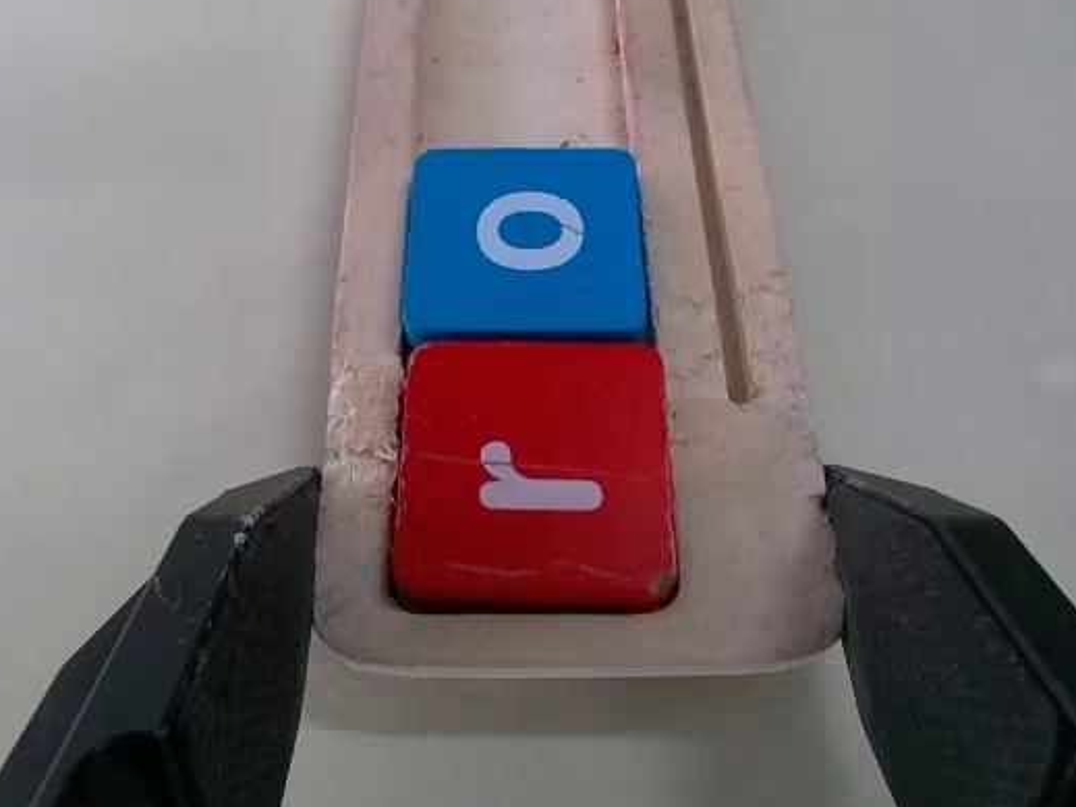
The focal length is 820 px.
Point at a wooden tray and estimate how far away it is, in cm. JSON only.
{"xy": [504, 38], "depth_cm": 13.5}
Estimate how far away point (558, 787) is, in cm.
10.0
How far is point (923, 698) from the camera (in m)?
0.075
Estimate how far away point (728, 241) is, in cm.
11.6
